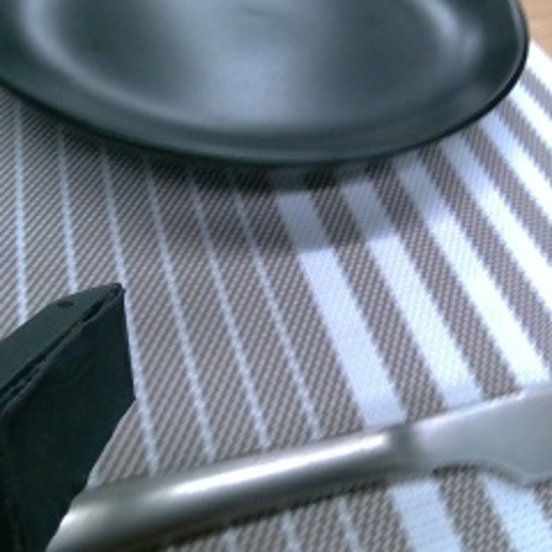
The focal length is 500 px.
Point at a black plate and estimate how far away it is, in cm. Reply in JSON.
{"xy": [231, 81], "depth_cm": 18.6}
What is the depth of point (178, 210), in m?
0.154
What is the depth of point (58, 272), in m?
0.137
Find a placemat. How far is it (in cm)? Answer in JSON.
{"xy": [364, 295], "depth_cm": 14.5}
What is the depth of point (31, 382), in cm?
6.1
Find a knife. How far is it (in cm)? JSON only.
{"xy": [532, 433], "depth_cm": 12.6}
